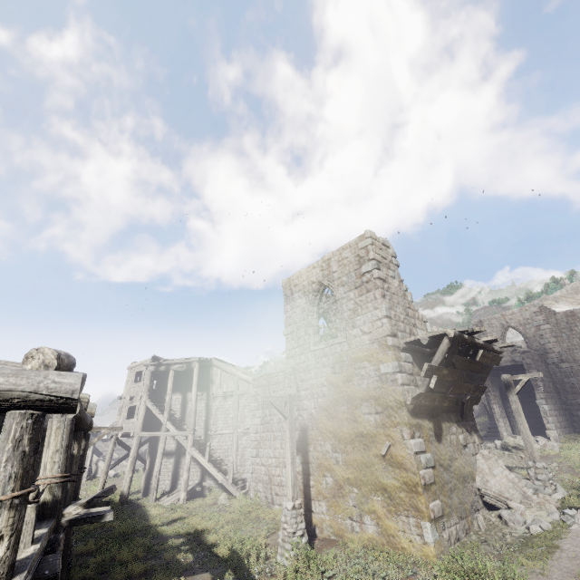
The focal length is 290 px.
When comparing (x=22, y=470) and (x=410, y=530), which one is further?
(x=410, y=530)

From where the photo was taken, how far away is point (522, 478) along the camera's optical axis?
12.6 meters

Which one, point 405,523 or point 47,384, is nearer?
point 47,384

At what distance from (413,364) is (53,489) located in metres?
10.8

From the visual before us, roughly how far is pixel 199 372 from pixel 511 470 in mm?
22713

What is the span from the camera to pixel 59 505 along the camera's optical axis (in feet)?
16.8

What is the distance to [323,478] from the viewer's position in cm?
1141

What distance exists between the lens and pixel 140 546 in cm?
1240

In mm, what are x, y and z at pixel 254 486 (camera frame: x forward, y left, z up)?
(16203, 2000, -10962)

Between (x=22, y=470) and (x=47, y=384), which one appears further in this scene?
(x=47, y=384)

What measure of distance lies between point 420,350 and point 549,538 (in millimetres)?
6166

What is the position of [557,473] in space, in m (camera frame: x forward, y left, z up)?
(14.42, -13.32, -9.13)

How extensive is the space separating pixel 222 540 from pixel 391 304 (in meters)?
11.8

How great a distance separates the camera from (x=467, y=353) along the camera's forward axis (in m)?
10.9

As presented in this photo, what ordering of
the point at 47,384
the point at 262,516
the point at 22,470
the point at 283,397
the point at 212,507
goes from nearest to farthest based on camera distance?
the point at 22,470 → the point at 47,384 → the point at 283,397 → the point at 262,516 → the point at 212,507

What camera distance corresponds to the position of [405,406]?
974cm

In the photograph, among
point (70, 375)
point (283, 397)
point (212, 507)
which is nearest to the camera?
point (70, 375)

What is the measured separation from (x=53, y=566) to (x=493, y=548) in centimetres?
1092

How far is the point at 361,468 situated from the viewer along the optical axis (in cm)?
1030

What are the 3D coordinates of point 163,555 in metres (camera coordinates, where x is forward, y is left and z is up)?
(11.06, 4.82, -10.11)

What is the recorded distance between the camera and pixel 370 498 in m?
9.79

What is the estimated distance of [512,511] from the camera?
33.2 ft

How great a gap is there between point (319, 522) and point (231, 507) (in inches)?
344
